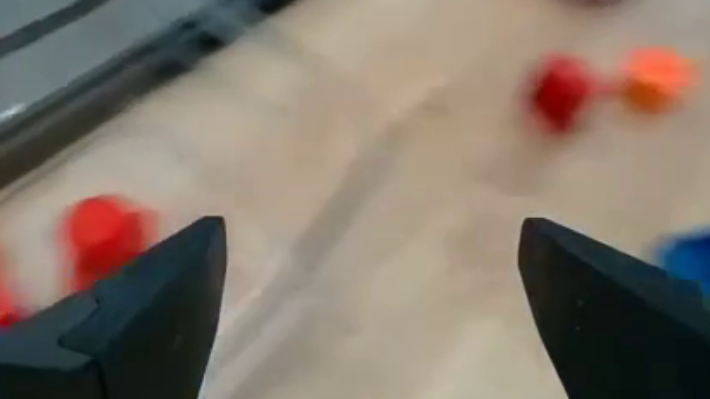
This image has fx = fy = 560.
**Sweeping right in the camera image, does the gripper travel toward or away from the blue block @ (709, 258)?**
toward

**Would a sideways shift to the camera's right take the gripper toward or away from the blue block @ (709, 258)?**
toward

